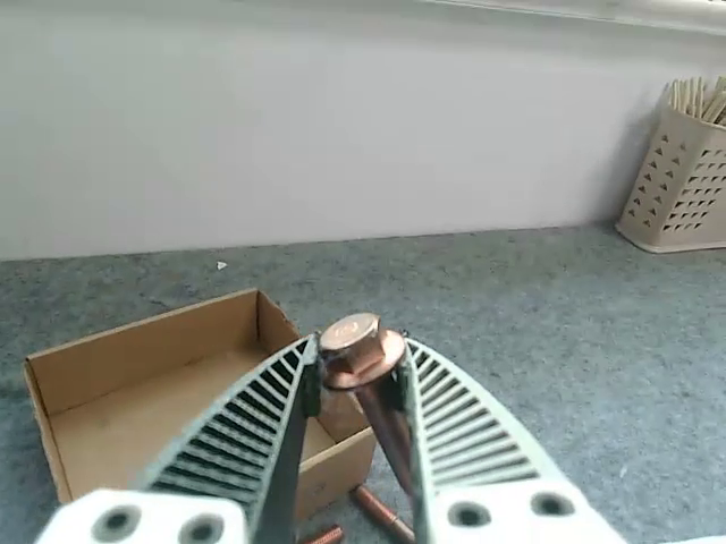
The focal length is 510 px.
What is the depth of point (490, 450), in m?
0.089
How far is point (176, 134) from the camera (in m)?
0.444
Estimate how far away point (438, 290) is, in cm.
50.5
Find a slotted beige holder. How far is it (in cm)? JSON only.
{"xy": [685, 171], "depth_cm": 58.5}
